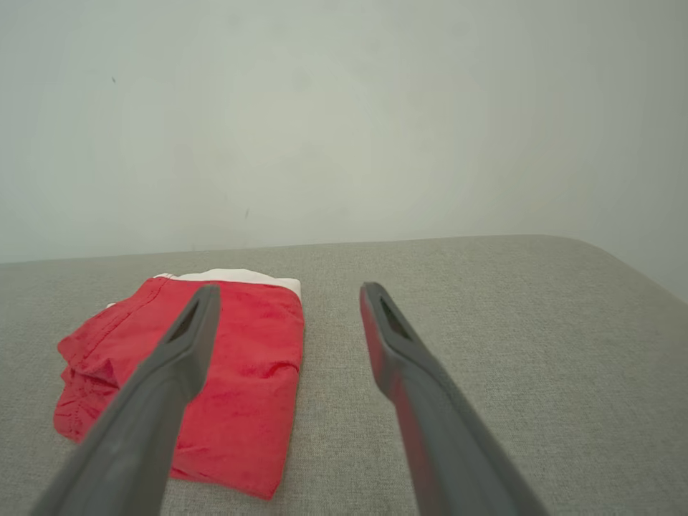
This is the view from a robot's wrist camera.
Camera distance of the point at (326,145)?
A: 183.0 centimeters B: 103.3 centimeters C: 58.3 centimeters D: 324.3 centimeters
C: 58.3 centimeters
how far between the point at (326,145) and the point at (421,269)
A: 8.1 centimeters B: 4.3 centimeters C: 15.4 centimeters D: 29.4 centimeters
D: 29.4 centimeters
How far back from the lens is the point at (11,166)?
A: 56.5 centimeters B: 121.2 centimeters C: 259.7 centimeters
A: 56.5 centimeters
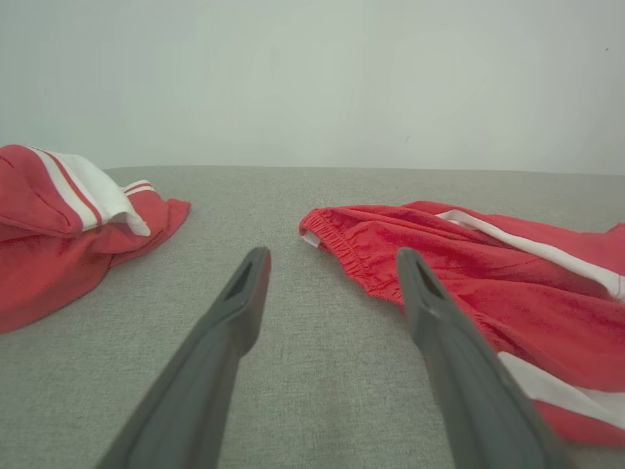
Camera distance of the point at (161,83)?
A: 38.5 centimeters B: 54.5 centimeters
B: 54.5 centimeters
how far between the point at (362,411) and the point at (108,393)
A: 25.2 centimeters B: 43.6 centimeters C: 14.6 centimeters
C: 14.6 centimeters
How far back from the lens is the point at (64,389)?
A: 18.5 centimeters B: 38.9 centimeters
A: 18.5 centimeters
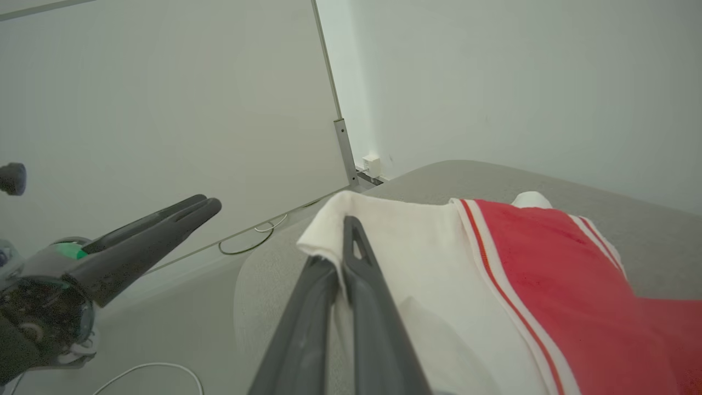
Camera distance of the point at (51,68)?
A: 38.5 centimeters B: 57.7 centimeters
B: 57.7 centimeters
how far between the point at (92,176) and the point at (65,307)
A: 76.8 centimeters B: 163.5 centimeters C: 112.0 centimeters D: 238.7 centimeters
A: 76.8 centimeters
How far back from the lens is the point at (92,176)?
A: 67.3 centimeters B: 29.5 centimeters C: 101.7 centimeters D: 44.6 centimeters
A: 67.3 centimeters
